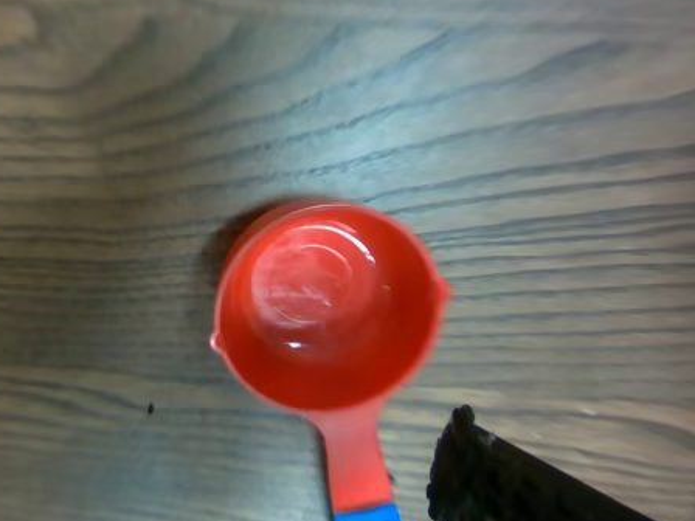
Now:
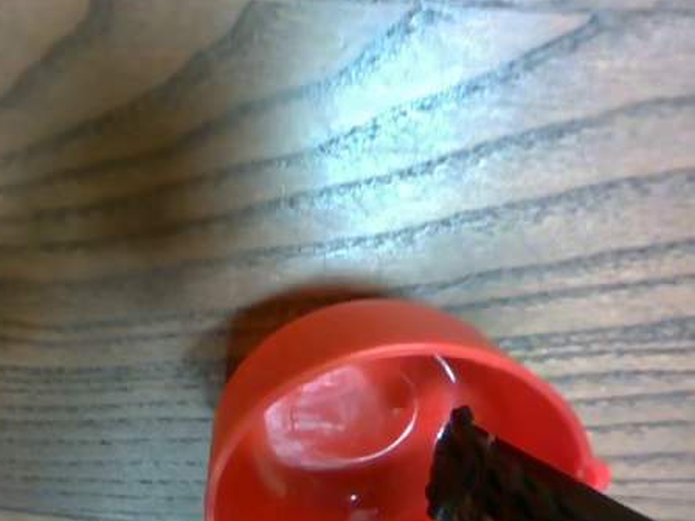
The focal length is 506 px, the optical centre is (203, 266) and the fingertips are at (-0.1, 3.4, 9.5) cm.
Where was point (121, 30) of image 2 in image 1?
[161, 40]
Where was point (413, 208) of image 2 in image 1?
[345, 149]
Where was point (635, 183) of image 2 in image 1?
[482, 132]
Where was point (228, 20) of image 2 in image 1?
[227, 34]
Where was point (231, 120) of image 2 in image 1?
[230, 94]
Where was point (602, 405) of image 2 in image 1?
[473, 281]
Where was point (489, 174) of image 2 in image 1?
[391, 127]
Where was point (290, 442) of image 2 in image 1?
[269, 307]
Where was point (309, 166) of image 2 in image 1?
[278, 123]
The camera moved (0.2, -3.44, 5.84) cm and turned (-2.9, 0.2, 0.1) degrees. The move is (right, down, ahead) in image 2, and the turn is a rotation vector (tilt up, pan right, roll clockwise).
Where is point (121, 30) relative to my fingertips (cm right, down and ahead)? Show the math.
Same point in image 1: (161, 40)
Lens distortion: small
With the camera's turn undone = (161, 40) rotated by (2.9, -0.2, -0.1) degrees = (158, 9)
Parallax in x = 158 − 121 = 37 px
Pixels from centre = 158 − 203 = -45 px
Depth = (focal length × move right − pixels from centre × move ahead) ÷ parallax = (506 × 0.2 − (-45) × 5.84) ÷ 37 = (101.2 − (-262.8)) ÷ 37 = 364 ÷ 37 = 9.8 cm
Right of the camera = (x − centre x) × depth ÷ focal length = (121 − 203) × 9.8 ÷ 506 = -1.6 cm
Down from the camera = (y − centre y) × depth ÷ focal length = (30 − 266) × 9.8 ÷ 506 = -4.6 cm
Offset = (right, down, depth) − fingertips = (-1.6, -4.6, 9.8) − (-0.1, 3.4, 9.5) = (-1.5, -8.0, 0.3) cm
Between the fingers? no
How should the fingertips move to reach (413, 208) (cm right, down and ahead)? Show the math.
Same point in image 1: (345, 149)
Lens distortion: small
With the camera's turn undone = (345, 149) rotated by (2.9, -0.2, -0.1) degrees = (345, 122)
Parallax in y = 122 − 208 = -86 px
Pixels from centre = 122 − 266 = -144 px
Depth = (focal length × move down − pixels from centre × move ahead) ÷ parallax = (506 × (-3.44) − (-144) × 5.84) ÷ (-86) = (-1740.64 − (-840.96)) ÷ (-86) = -899.68 ÷ (-86) = 10.5 cm
Right of the camera = (x − centre x) × depth ÷ focal length = (413 − 203) × 10.5 ÷ 506 = 4.4 cm
Down from the camera = (y − centre y) × depth ÷ focal length = (208 − 266) × 10.5 ÷ 506 = -1.2 cm
Offset = (right, down, depth) − fingertips = (4.4, -1.2, 10.5) − (-0.1, 3.4, 9.5) = (4.5, -4.6, 1.0) cm
Between the fingers? no
